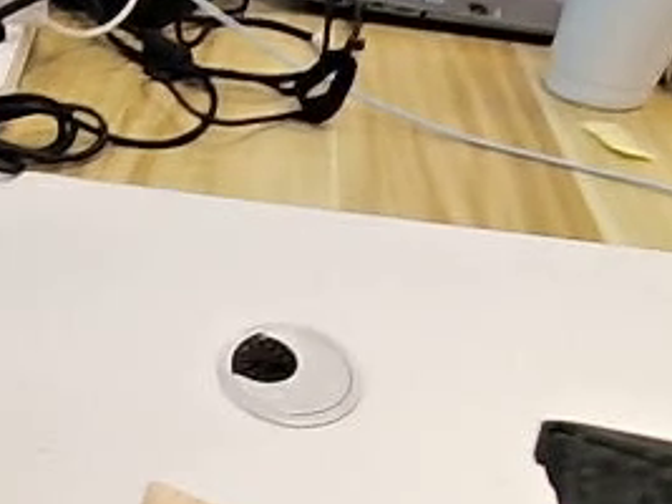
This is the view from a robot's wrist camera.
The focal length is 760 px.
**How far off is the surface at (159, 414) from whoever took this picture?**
Looks like 0.274 meters.

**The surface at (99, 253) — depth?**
I'd estimate 0.346 meters.

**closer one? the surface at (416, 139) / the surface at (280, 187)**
Closer: the surface at (280, 187)

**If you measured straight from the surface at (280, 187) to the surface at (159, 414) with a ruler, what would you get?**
roughly 0.195 meters

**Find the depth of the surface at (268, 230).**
About 0.387 meters.

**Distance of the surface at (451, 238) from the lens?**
About 0.411 meters from the camera.

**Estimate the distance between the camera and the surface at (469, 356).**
Close to 0.337 meters.

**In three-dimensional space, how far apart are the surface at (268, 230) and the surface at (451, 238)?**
~0.093 meters

